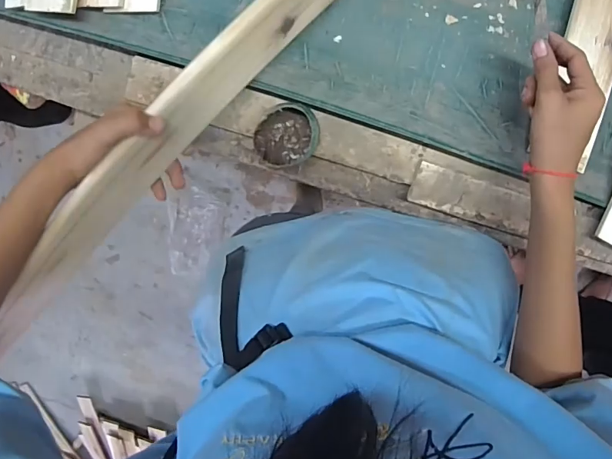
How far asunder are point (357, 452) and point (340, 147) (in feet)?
1.065

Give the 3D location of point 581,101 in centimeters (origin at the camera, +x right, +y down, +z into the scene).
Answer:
(22.0, -9.7, 32.2)

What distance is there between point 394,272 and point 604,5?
1.203ft

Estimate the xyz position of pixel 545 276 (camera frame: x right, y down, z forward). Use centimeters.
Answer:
(20.0, 4.4, 36.3)

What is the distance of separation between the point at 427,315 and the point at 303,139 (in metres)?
0.217

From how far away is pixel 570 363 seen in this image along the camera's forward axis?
1.206 ft

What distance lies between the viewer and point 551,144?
33.4cm

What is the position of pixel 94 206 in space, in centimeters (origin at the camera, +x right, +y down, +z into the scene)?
(-19.5, -1.7, 40.8)

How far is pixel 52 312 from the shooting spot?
5.377ft

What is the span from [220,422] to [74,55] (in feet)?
1.566

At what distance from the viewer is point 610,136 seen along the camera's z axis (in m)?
0.459

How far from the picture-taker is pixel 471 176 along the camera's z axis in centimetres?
48.2

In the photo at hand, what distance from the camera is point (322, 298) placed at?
15.73 inches

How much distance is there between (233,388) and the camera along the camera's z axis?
1.032 ft

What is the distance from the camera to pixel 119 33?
0.468 meters

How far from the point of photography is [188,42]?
18.38 inches
